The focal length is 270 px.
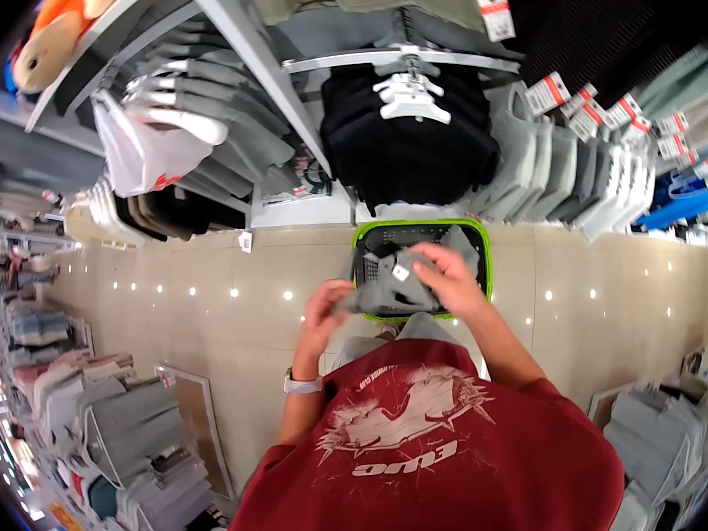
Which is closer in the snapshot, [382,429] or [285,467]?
[285,467]

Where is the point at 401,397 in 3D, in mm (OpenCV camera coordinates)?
(65, 181, 336)

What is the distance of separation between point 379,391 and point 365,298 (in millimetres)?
145

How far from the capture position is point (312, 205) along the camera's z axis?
1.446 meters

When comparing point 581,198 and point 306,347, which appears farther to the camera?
point 581,198

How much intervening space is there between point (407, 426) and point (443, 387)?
2.69 inches

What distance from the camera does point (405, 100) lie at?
0.508 metres

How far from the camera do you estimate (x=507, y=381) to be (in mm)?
328

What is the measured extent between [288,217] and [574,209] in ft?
4.543

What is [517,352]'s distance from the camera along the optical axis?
326 millimetres

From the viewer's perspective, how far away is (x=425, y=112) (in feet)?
1.772

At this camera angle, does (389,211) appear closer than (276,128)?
No

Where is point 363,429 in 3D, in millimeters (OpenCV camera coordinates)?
(12, 222, 318)

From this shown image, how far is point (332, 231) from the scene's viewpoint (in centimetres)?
150.9

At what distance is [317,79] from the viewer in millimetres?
811

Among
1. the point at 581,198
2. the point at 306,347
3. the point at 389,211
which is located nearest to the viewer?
the point at 306,347

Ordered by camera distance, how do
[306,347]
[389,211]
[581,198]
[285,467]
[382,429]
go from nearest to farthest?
[285,467], [382,429], [306,347], [581,198], [389,211]

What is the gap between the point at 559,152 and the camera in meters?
0.531

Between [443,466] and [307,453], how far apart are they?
0.560 feet

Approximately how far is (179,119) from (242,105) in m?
0.153

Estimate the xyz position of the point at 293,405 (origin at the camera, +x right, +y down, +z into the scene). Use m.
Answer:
(-0.100, 0.229, 0.395)

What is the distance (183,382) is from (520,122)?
2365 mm

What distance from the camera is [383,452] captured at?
0.257 meters
